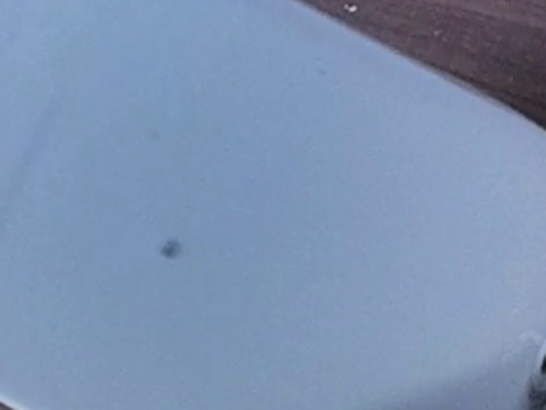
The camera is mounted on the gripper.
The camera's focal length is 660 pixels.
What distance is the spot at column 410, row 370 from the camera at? 9.1 cm or so.
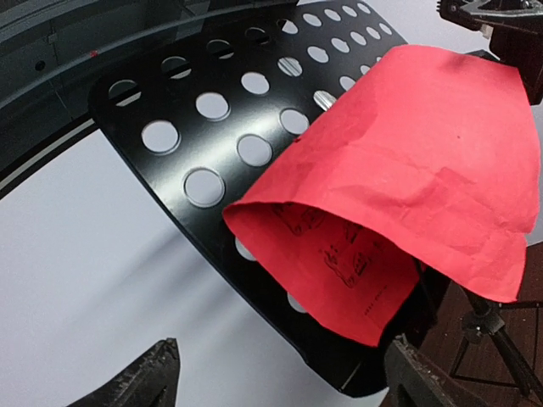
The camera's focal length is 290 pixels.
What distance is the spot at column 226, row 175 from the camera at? 16.9 cm or so.
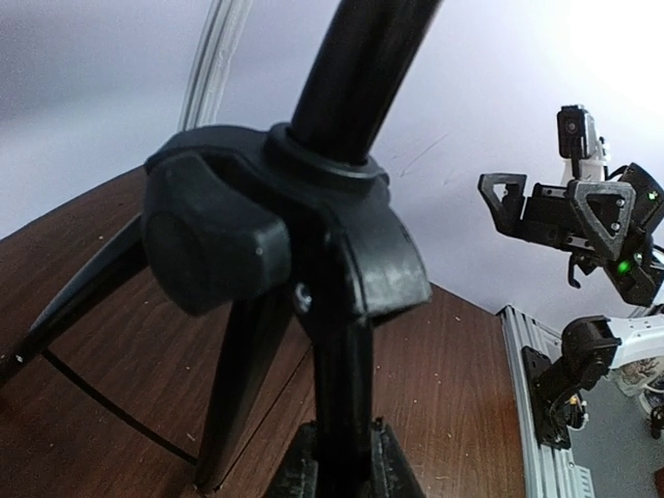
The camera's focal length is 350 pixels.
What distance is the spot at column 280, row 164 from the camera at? 6.1 cm or so.
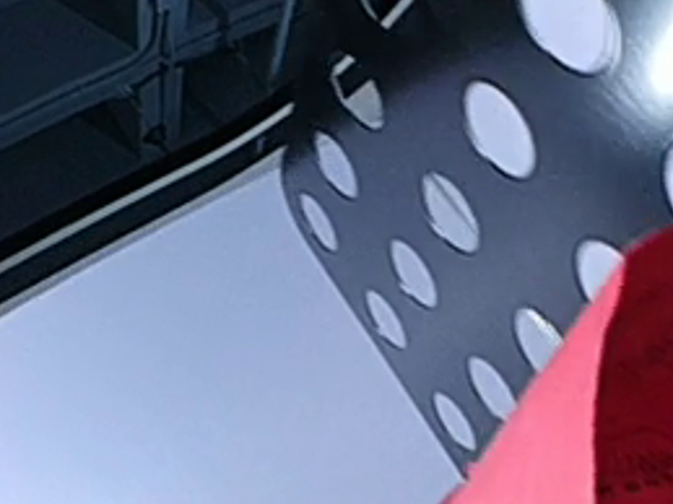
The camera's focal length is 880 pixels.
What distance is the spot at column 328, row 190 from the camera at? 29.7 cm or so.
